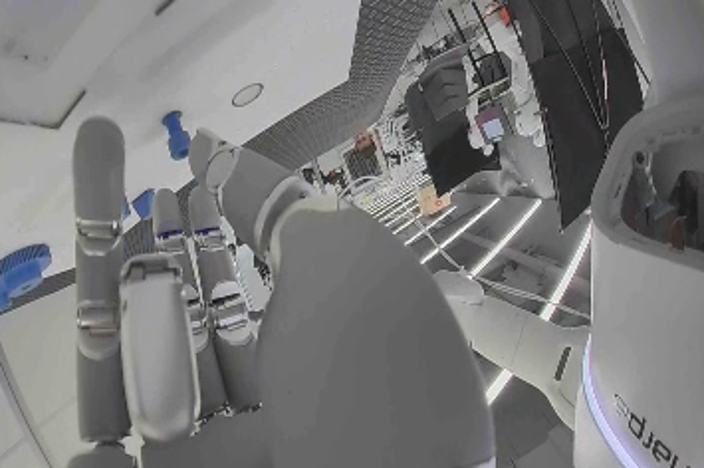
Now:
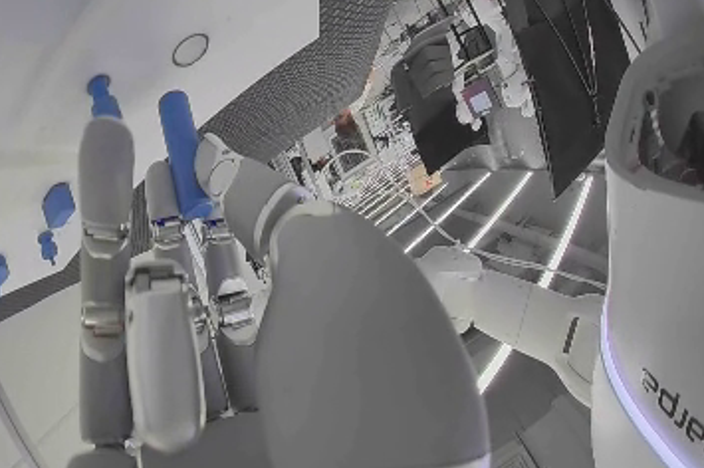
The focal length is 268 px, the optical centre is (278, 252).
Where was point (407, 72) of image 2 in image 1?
[422, 93]
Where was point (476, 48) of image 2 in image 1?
[492, 75]
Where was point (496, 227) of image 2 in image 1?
[503, 253]
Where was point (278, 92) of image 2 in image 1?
[306, 121]
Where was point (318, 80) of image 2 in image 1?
[341, 111]
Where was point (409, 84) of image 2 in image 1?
[423, 105]
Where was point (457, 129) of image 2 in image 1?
[468, 153]
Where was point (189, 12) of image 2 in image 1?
[252, 68]
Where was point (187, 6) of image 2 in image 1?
[251, 64]
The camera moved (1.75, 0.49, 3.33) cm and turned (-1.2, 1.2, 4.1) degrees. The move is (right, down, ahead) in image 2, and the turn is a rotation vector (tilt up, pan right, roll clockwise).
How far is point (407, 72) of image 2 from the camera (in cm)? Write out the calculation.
Match in image 1: (422, 93)
Lens distortion: too large to triangulate
Depth ≈ 157.2 cm
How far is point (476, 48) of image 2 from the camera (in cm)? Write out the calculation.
Match in image 1: (492, 75)
Lens distortion: too large to triangulate
Depth ≈ 140.1 cm
